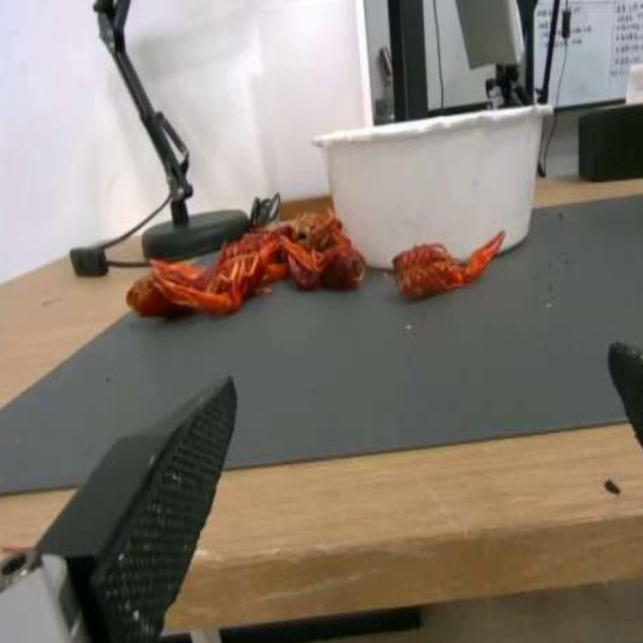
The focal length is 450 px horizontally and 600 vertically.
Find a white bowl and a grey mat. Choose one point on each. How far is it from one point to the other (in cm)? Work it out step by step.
White bowl: at (433, 181), depth ≈ 34.9 cm
Grey mat: at (456, 351), depth ≈ 25.2 cm
Offset in the image plane ≈ 9.7 cm
Depth offset = 34.9 − 25.2 = 9.7 cm
Total distance = √(offset in the image plane² + depth offset²) = √(9.7² + 9.7²) = 13.7 cm
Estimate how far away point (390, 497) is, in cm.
16.4
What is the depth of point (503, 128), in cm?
34.5
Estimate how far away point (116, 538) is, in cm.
7.1
